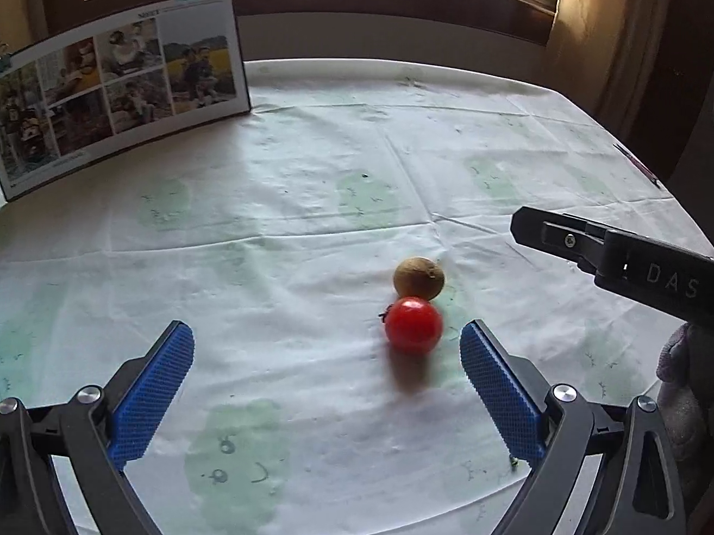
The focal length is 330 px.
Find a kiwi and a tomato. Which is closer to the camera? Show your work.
Kiwi: pixel (416, 276), depth ≈ 16.9 cm
Tomato: pixel (413, 322), depth ≈ 14.7 cm
Depths: 14.7 < 16.9
Closer: tomato
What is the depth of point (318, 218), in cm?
22.6
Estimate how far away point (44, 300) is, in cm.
16.2
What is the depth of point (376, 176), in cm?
26.2
